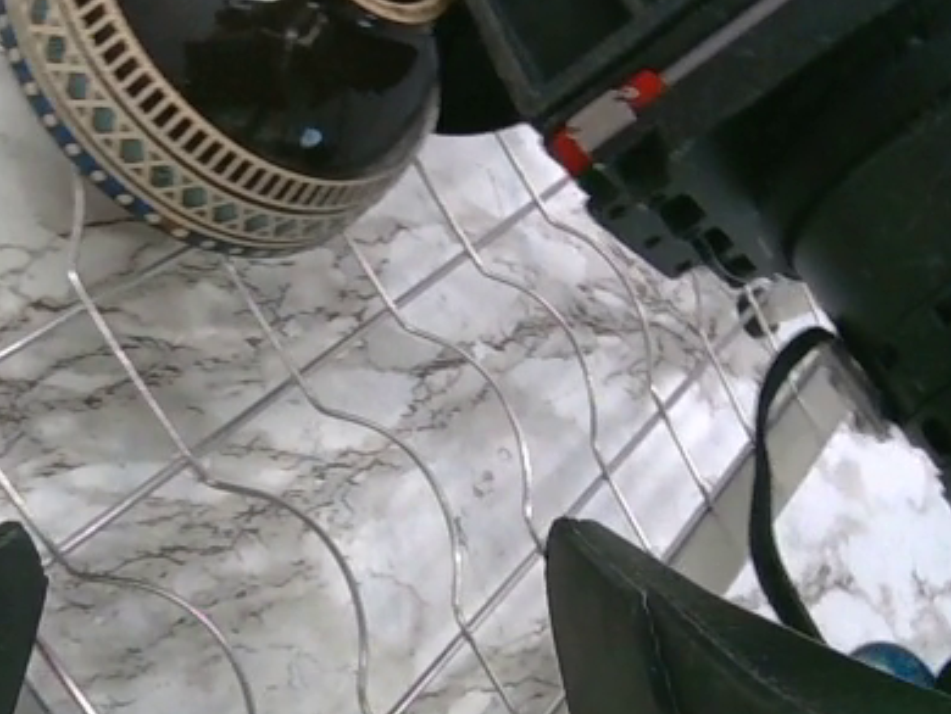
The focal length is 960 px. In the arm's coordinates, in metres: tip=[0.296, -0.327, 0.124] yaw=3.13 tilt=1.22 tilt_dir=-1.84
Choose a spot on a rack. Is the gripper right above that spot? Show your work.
Rack: at (213, 456)
Going straight down, the gripper lands at: (56, 596)
Offset right in the image ≈ 0.043 m
Offset up in the image ≈ 0.040 m
Image right, in the arm's axes = (cos(yaw), sin(yaw)) = (cos(3.13), sin(3.13)) = (-1.000, 0.012)
Image up, in the arm's axes = (-sin(yaw), cos(yaw)) = (-0.012, -1.000)
Move = offset right × image right + offset up × image up = 0.043 × (-1.000, 0.012) + 0.040 × (-0.012, -1.000) = (-0.043, -0.039) m
Target = tip + move = (0.296, -0.327) + (-0.043, -0.039) = (0.253, -0.366) m
Length of the move = √((-0.043)² + (-0.039)²) = 0.058 m
Lined up (within 0.02 m)? 0.058 ≥ 0.02, so no
